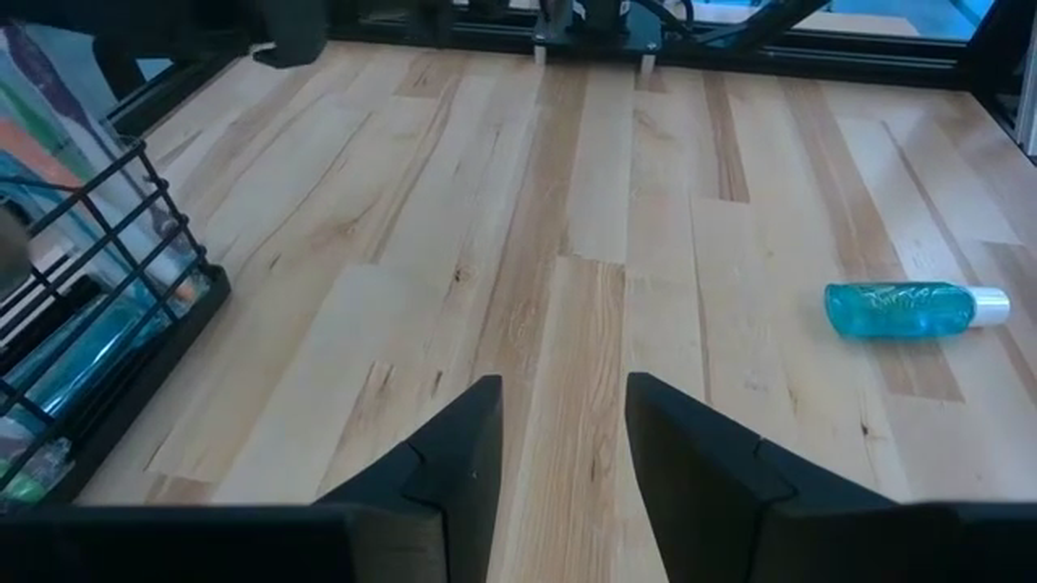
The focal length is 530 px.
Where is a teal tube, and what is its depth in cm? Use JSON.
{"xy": [913, 308], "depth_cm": 28.6}
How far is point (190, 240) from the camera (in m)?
0.279
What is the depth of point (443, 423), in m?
0.080
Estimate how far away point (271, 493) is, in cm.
23.5
